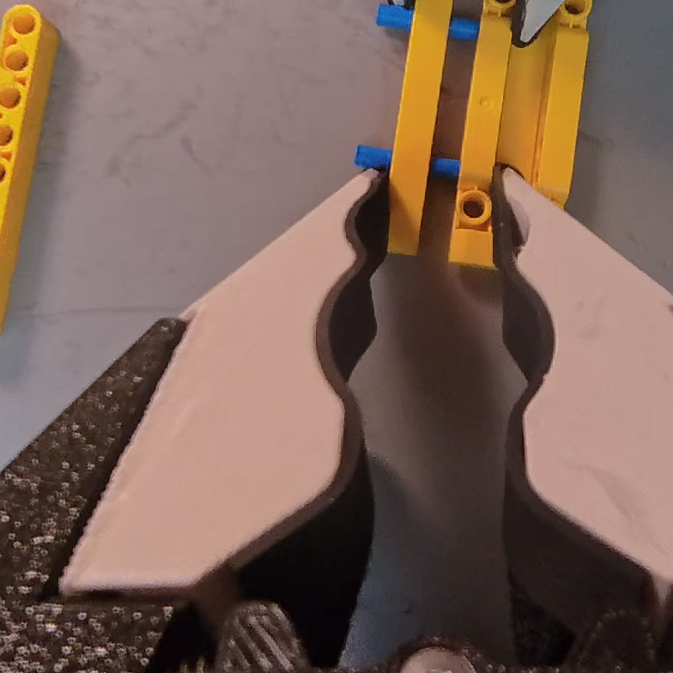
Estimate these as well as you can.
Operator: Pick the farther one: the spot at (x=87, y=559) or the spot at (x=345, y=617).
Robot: the spot at (x=345, y=617)
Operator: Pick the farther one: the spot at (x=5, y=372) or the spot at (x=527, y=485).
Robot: the spot at (x=5, y=372)
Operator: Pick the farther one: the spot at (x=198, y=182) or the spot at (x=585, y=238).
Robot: the spot at (x=198, y=182)
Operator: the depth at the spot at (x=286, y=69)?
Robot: 15.3 cm
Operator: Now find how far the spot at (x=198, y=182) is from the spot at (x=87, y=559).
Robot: 10.0 cm
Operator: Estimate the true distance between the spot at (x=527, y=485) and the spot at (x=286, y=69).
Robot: 11.5 cm
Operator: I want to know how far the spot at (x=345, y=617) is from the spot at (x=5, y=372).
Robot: 8.8 cm
